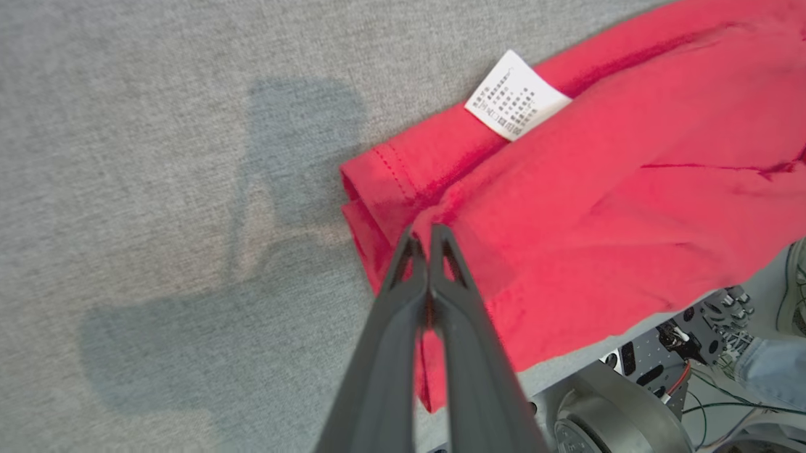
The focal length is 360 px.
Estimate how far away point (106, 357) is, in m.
0.11
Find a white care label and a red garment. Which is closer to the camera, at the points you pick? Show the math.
White care label: pixel (515, 100), depth ~ 14.1 cm
Red garment: pixel (625, 212), depth ~ 16.3 cm
Comparison: 14.1 < 16.3
Closer to the camera: white care label
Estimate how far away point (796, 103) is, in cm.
20.9
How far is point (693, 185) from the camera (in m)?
0.18
